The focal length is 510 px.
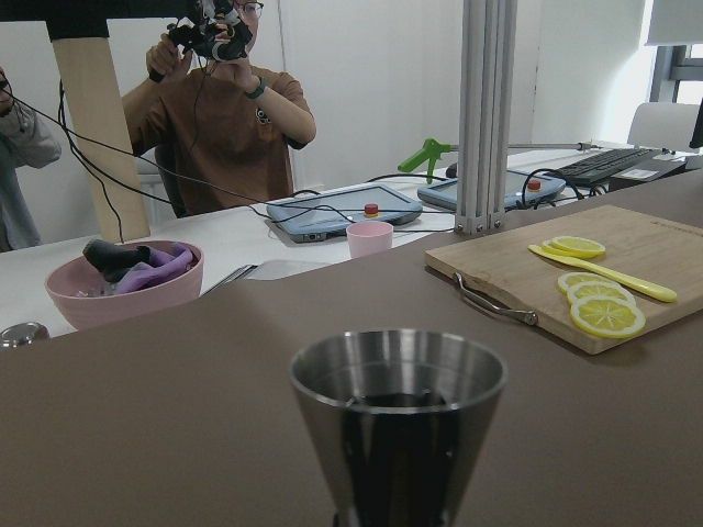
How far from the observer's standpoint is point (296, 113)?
1.43 meters

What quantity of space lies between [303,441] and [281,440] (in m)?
0.01

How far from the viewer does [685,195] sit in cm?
82.4

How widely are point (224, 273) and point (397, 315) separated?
0.46 m

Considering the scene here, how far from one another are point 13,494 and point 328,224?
75.1 centimetres

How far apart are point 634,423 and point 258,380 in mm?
277

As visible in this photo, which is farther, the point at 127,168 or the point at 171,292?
the point at 127,168

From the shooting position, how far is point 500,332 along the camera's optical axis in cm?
46.2

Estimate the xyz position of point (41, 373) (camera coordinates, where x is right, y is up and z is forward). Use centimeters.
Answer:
(-26.8, -9.3, 44.0)

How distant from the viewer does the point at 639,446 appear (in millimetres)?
328

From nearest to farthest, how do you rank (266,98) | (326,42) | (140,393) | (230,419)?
(230,419) < (140,393) < (266,98) < (326,42)

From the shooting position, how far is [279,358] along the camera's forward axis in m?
0.44

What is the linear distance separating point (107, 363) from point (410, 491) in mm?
371

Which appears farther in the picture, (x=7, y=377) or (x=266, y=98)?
(x=266, y=98)

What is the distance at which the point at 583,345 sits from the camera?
42.3 centimetres

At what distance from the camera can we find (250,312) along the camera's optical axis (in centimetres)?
52.5

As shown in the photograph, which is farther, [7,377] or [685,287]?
[685,287]

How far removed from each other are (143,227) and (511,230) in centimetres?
76.5

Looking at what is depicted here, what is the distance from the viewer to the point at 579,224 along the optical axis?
26.40 inches

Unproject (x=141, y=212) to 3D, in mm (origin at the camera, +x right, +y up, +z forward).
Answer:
(-437, 112, 1058)

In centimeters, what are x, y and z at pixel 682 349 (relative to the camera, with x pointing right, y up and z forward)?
(27.6, -7.0, 42.4)

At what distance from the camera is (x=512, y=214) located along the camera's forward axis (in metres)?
0.74

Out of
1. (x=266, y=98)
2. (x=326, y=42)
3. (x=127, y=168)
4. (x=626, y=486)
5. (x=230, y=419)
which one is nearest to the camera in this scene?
(x=626, y=486)
